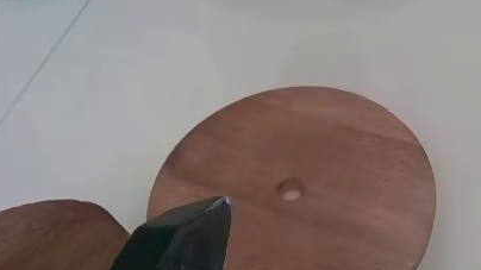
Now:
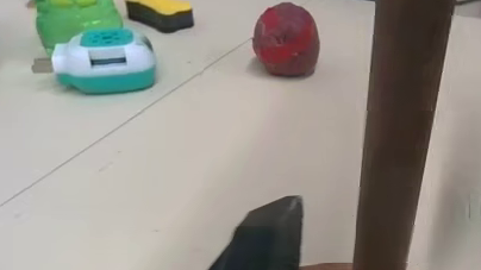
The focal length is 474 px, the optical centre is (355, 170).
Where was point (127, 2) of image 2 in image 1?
out of view
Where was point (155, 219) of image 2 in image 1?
[139, 86]
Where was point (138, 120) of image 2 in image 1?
[90, 7]
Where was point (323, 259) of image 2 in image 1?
[279, 85]
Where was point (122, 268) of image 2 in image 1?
[128, 126]
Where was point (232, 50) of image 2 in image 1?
out of view
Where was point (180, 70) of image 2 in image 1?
out of view
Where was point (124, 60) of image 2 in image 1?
out of view
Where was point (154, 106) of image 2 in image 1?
out of view
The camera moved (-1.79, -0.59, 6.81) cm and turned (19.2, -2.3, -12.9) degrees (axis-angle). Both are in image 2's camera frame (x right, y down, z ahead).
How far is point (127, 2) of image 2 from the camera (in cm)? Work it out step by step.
Match in image 1: out of view, so can't triangulate
Depth: about 48.5 cm
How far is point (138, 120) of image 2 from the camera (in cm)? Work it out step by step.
Match in image 1: (90, 7)
Lens distortion: small
Corrected for the turn = (90, 7) rotated by (-19.2, 2.3, 12.9) degrees = (154, 125)
Parallax in x = 154 - 138 = 16 px
Pixels from centre = 154 - 355 = -201 px
Depth = (focal length * move right - pixels from centre * move ahead) / parallax = (474 * (-1.79) - (-201) * 6.81) / 16 = (-848.46 - (-1368.81)) / 16 = 520.35 / 16 = 32.5 cm
